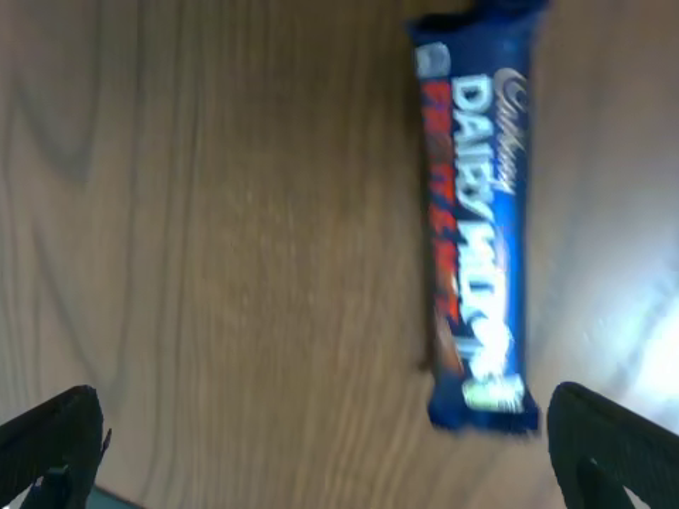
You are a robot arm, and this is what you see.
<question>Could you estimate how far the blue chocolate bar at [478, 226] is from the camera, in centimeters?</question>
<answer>Depth: 13.9 centimeters.</answer>
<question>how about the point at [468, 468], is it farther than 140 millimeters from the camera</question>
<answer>Yes.</answer>
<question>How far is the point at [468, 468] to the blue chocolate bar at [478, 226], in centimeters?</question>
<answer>Looks like 11.3 centimeters.</answer>
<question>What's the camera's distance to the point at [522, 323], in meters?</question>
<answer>Its depth is about 0.153 meters.</answer>
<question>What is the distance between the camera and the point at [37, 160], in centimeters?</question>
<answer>The point at [37, 160] sits about 20.8 centimeters away.</answer>
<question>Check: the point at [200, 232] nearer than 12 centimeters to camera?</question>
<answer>No.</answer>
